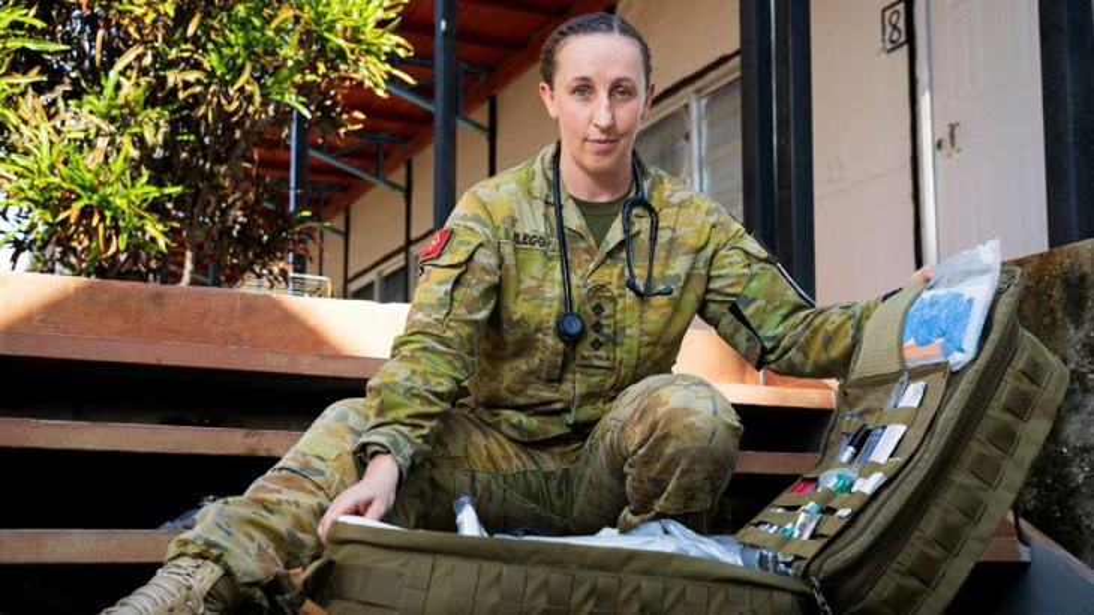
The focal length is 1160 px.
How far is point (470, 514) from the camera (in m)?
1.715
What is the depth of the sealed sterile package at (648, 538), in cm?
167.1
